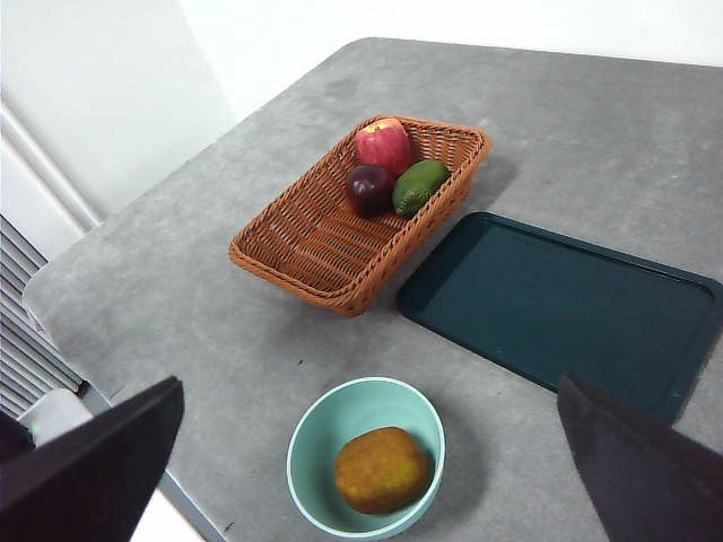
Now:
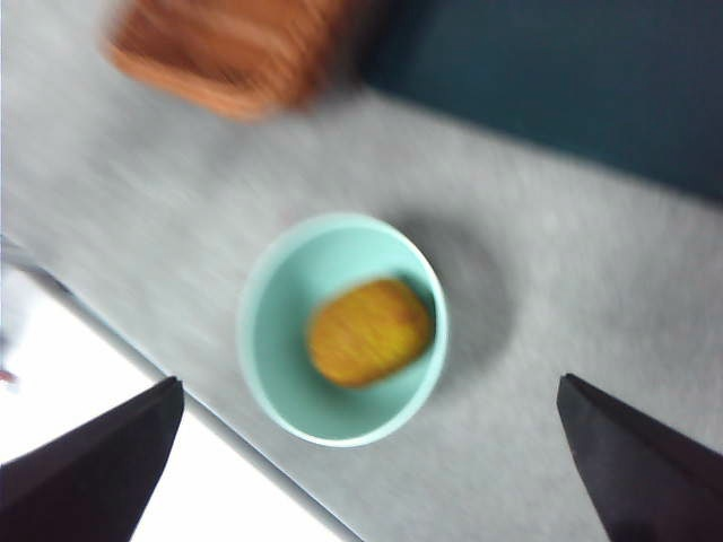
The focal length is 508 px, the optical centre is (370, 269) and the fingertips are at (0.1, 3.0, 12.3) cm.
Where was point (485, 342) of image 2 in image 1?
[464, 498]
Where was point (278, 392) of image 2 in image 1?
[305, 498]
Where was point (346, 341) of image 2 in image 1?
[367, 465]
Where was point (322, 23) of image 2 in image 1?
[391, 266]
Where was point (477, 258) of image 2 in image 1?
[463, 434]
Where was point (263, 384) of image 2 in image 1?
[297, 488]
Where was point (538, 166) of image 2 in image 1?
[510, 379]
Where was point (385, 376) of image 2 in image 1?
[389, 505]
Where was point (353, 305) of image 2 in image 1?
[375, 439]
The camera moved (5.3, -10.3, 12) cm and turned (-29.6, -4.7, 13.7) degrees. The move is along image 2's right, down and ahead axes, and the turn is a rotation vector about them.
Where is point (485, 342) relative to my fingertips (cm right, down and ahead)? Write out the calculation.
In image 1: (464, 498)
Lens distortion: small
Without the rotation = (464, 498) rotated by (29.6, 4.7, -13.7) degrees = (518, 194)
Parallax in y = 194 − 342 = -148 px
Pixels from centre = 194 − 269 = -75 px
Depth = (focal length × move down − pixels from centre × move ahead) ÷ parallax = (508 × (-10.3) − (-75) × 12) ÷ (-148) = (-5232.4 − (-900)) ÷ (-148) = -4332.4 ÷ (-148) = 29.3 cm
Right of the camera = (x − centre x) × depth ÷ focal length = (485 − 370) × 29.3 ÷ 508 = 6.6 cm
Down from the camera = (y − centre y) × depth ÷ focal length = (342 − 269) × 29.3 ÷ 508 = 4.2 cm
From the fingertips = (right, down, depth) − fingertips = (6.6, 4.2, 29.3) − (0.1, 3.0, 12.3) = (6.5, 1.2, 17.0) cm
Would closing now pinch that exact spot? no
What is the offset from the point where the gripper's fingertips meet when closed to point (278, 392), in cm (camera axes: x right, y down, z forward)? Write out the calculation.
In image 1: (305, 498)
Lens distortion: small
Without the rotation = (305, 498) rotated by (29.6, 4.7, -13.7) degrees = (372, 226)
Parallax in y = 226 − 392 = -166 px
Pixels from centre = 226 − 269 = -43 px
Depth = (focal length × move down − pixels from centre × move ahead) ÷ parallax = (508 × (-10.3) − (-43) × 12) ÷ (-166) = (-5232.4 − (-516)) ÷ (-166) = -4716.4 ÷ (-166) = 28.4 cm
Right of the camera = (x − centre x) × depth ÷ focal length = (278 − 370) × 28.4 ÷ 508 = -5.1 cm
Down from the camera = (y − centre y) × depth ÷ focal length = (392 − 269) × 28.4 ÷ 508 = 6.9 cm
From the fingertips = (right, down, depth) − fingertips = (-5.1, 6.9, 28.4) − (0.1, 3.0, 12.3) = (-5.2, 3.9, 16.1) cm
Would closing now pinch that exact spot? no
